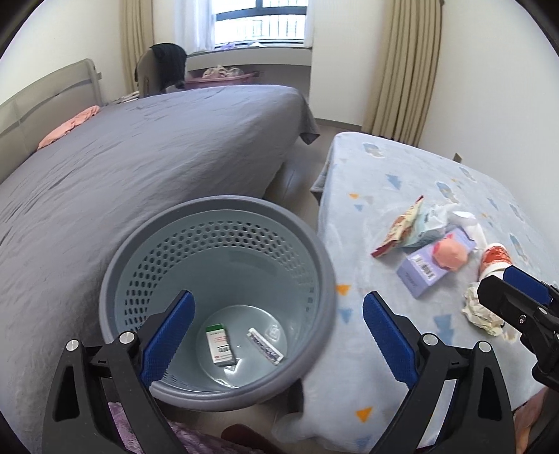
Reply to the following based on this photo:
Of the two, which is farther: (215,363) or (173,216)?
(215,363)

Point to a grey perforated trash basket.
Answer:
(325, 275)

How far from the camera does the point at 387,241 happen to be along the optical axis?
0.232 meters

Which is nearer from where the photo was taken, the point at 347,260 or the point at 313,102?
the point at 347,260

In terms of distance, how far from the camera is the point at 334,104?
5.693 ft

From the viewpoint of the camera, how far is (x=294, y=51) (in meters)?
1.589

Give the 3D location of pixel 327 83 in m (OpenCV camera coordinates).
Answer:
(0.424, -1.275, 1.613)

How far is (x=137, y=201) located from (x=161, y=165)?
0.101 m

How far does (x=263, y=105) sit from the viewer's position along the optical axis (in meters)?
0.691

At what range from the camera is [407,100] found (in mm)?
1367

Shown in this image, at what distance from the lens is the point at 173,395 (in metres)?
0.119

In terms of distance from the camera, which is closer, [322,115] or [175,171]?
[175,171]

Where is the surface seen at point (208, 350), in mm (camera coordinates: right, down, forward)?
(-140, 242, 367)

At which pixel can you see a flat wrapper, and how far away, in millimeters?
(265, 347), 376 millimeters

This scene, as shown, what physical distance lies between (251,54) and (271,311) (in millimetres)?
2335

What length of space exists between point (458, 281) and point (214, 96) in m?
1.035

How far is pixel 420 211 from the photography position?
0.853ft

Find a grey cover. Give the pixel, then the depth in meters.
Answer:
(135,172), 0.345 meters

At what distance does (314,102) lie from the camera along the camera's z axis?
70.01 inches

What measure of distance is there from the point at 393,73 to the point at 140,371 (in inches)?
79.32

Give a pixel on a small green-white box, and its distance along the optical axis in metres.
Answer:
[219, 345], 0.362 metres
